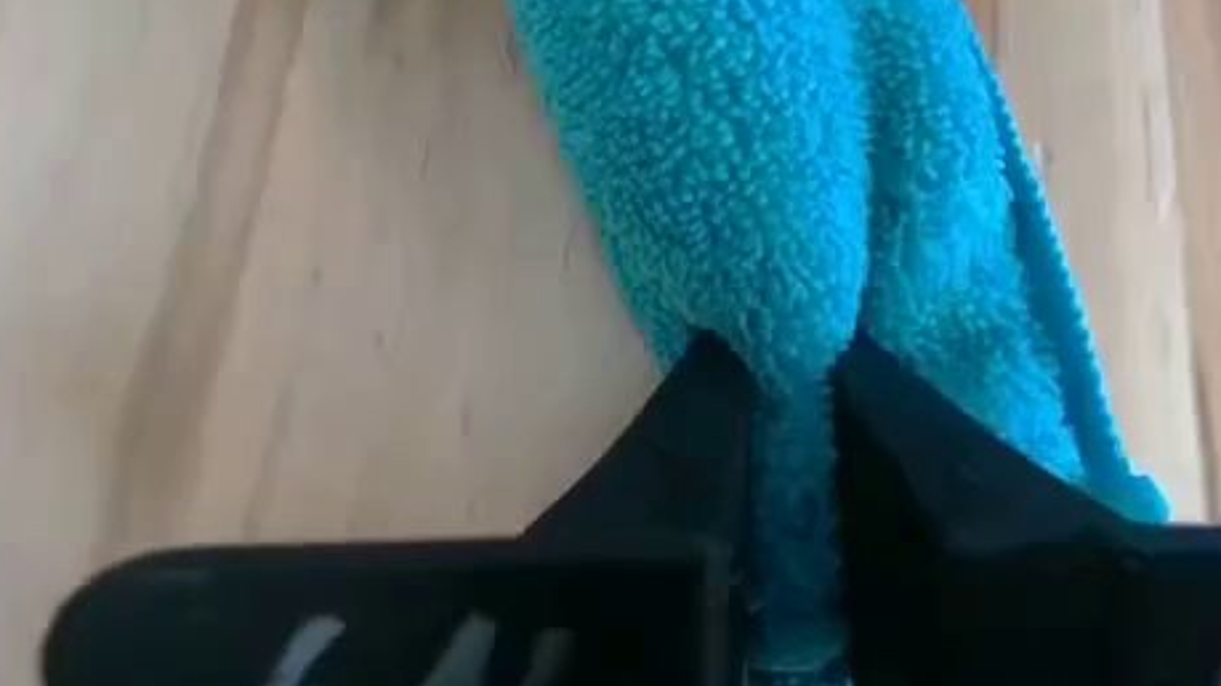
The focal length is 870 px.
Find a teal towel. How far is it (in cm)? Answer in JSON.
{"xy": [778, 105], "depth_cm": 10.0}
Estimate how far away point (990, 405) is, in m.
0.103
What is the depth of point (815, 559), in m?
0.088
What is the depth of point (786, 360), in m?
0.094
